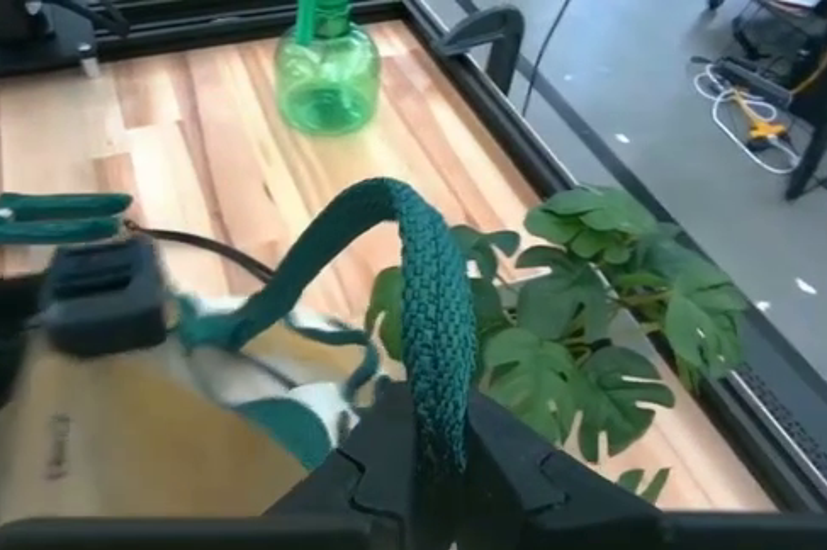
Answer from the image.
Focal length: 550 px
Operator: How far does the green webbing handle near (432, 408) sit from the gripper fingertips?
a. 2.3 centimeters b. 4.9 centimeters
Robot: a.
